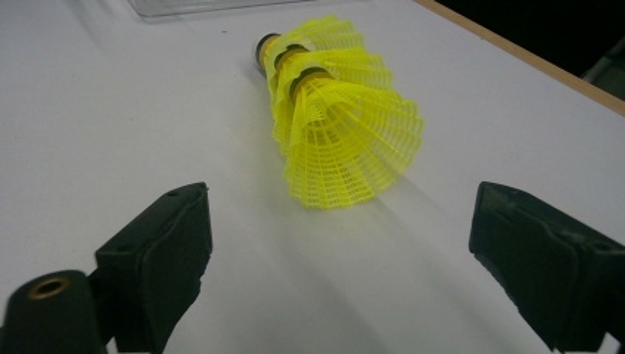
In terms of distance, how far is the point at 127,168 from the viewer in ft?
0.505

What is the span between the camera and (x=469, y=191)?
0.604 ft

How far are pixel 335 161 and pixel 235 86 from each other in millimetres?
91

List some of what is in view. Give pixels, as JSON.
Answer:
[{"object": "shuttlecocks", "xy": [339, 117]}]

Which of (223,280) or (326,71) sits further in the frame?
(326,71)

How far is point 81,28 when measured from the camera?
0.743 ft

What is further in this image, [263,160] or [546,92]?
[546,92]

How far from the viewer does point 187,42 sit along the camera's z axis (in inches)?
9.35

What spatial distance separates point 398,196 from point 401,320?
65 millimetres

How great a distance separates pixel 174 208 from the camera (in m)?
0.075

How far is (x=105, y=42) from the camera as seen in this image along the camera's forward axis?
0.221m

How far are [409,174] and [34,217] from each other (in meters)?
0.179

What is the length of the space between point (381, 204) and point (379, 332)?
0.064m

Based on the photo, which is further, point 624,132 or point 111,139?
point 624,132

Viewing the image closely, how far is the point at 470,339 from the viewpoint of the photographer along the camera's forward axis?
0.418 ft

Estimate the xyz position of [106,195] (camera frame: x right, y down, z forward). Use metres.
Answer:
(-0.092, 0.008, 0.143)

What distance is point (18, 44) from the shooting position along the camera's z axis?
0.202m

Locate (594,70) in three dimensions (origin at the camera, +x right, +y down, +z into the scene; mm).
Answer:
(1100, -415, 1238)
